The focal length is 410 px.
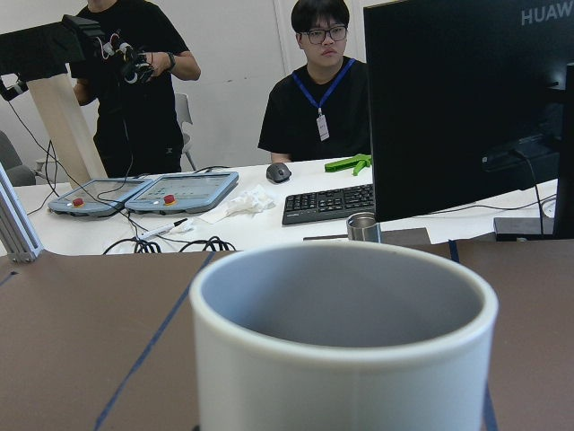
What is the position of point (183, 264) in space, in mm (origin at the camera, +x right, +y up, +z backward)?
(-183, -88, -725)

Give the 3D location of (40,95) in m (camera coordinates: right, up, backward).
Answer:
(-0.818, 0.392, -1.368)

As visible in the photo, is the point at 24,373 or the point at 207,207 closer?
the point at 24,373

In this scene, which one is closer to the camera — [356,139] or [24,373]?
[24,373]

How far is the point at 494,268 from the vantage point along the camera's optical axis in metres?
0.566

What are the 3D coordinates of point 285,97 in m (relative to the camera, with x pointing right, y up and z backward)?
(-0.009, 0.442, -1.571)

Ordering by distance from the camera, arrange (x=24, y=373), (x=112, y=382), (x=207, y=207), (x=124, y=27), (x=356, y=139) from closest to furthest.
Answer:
(x=112, y=382)
(x=24, y=373)
(x=207, y=207)
(x=356, y=139)
(x=124, y=27)

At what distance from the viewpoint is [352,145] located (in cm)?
150.0

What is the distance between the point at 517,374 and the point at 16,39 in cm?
156.0

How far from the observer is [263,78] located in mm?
2473

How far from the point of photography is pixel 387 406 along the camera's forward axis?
87 mm

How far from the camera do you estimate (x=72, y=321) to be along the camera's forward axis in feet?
2.071

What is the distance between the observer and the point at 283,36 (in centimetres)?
234.5

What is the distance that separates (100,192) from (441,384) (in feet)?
4.667

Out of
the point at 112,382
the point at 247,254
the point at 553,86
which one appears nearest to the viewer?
the point at 247,254

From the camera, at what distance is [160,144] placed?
1.793 meters

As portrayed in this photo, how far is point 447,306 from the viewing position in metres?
0.139

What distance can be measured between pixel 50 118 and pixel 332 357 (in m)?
1.585

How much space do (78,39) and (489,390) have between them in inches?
54.54

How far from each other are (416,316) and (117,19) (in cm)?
187.4

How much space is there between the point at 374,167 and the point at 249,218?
0.505 meters

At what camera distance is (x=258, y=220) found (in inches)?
41.22

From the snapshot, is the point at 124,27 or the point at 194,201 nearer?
the point at 194,201
